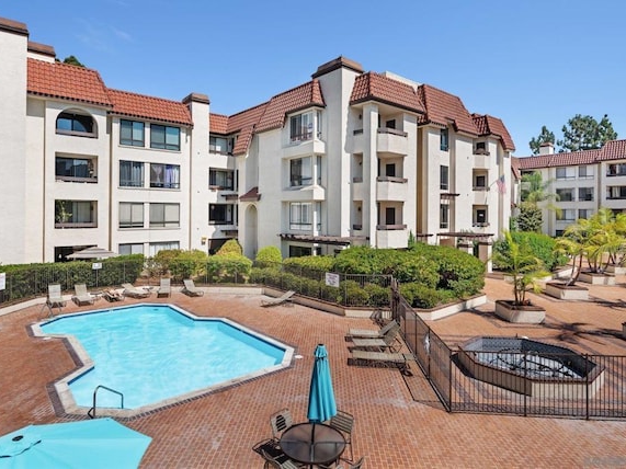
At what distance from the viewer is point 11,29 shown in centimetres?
2509

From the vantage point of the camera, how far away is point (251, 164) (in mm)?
38360

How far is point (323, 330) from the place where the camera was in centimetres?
1823

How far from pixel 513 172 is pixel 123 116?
43834mm

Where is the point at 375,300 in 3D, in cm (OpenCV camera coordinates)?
(336, 356, 2085)

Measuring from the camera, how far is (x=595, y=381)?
38.2ft

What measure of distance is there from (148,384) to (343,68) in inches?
934

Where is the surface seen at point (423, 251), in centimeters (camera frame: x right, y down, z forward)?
(690, 105, 2413)

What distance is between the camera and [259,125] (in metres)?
35.0

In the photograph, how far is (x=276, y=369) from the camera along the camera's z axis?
1339cm

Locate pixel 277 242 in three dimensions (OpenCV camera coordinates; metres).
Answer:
(-3.05, 0.71, 33.95)

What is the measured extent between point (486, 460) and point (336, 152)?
76.6 ft

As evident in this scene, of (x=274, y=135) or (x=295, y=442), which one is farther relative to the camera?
(x=274, y=135)

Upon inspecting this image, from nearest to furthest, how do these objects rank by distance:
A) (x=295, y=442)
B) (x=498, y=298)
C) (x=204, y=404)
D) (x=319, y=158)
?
(x=295, y=442) < (x=204, y=404) < (x=498, y=298) < (x=319, y=158)

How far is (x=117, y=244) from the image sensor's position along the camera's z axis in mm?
31062

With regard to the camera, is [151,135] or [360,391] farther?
[151,135]

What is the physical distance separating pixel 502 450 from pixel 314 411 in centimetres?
447

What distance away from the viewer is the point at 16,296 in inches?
857

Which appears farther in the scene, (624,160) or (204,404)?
(624,160)

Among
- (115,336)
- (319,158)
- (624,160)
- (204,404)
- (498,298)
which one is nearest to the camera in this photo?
(204,404)

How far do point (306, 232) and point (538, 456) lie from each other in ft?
77.4

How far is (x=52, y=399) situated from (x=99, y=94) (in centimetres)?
2471

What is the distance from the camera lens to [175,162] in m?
34.8
